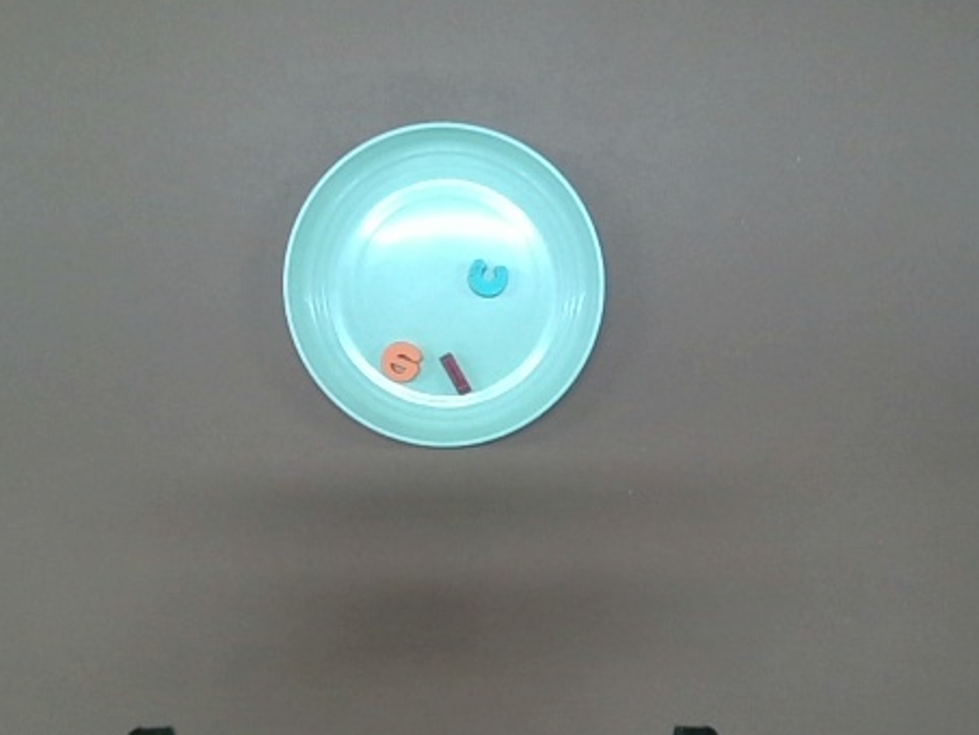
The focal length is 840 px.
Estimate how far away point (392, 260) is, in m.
0.531
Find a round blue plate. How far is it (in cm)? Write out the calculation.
Pixel: (403, 236)
Opposite edges: (330, 171), (557, 399)
Span in the image = sqrt((557 - 330)^2 + (399 - 171)^2) = 322 px
Real span: about 19.7 cm
Distance from the camera = focal length * real span / span in the image = 840 * 19.7 / 322 = 51.4 cm
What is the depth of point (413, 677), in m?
0.578
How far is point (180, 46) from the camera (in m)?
0.517
